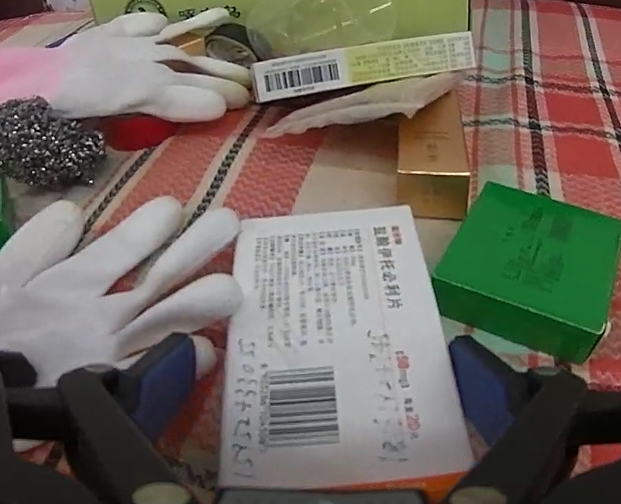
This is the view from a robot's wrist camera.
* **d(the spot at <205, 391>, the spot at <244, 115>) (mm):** 183
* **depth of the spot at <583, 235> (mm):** 182
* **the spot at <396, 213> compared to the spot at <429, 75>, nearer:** spot at <396, 213>
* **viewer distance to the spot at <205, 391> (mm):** 165
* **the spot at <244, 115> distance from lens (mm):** 301
